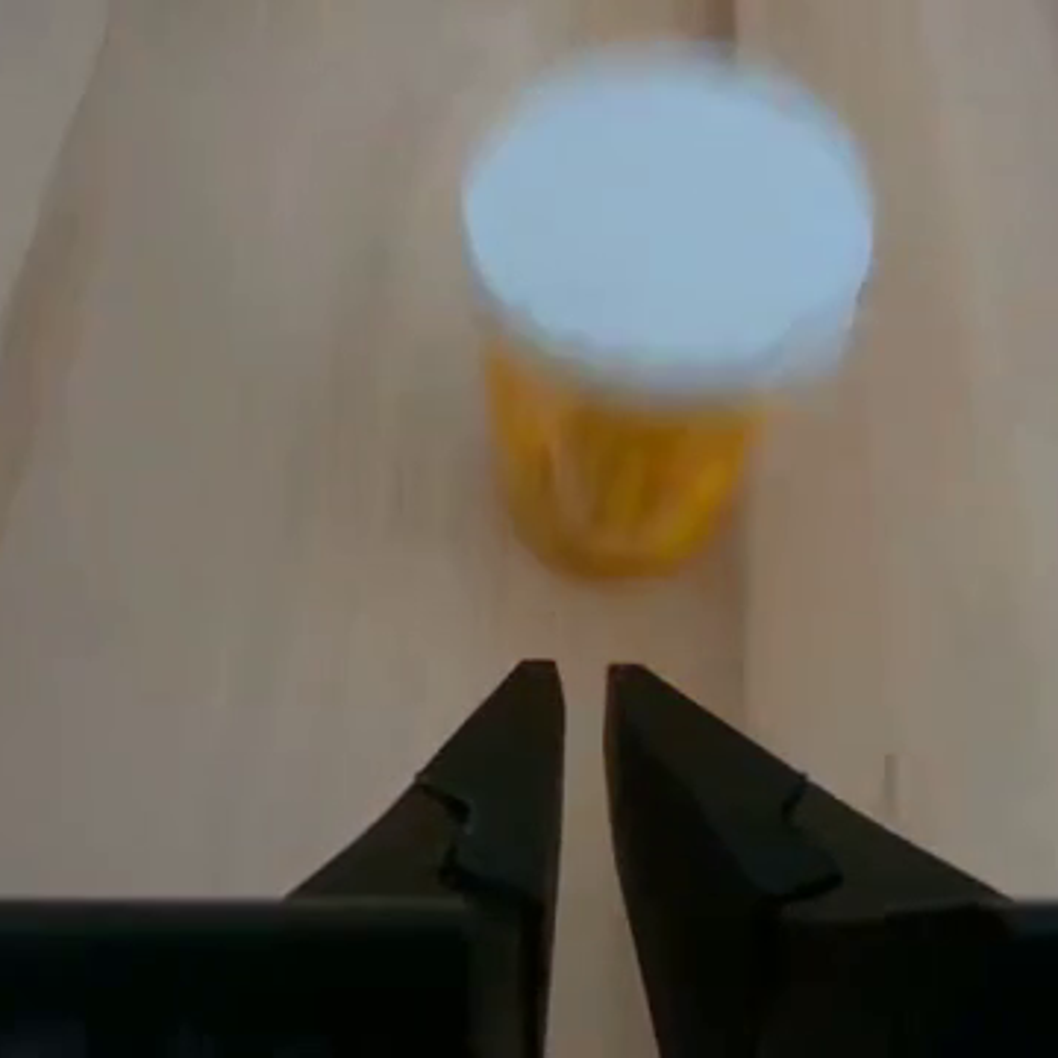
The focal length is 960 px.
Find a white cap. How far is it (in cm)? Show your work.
Pixel: (668, 210)
Endpoints: (465, 221), (871, 221)
Apparent size = 871 - 465 = 406 px
True size ≈ 4.3 cm
Depth = focal length × true size / apparent size = 960 × 4.3 / 406 = 10.2 cm
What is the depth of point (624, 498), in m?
0.127
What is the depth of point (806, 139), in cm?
10.6
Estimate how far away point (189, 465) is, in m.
0.164
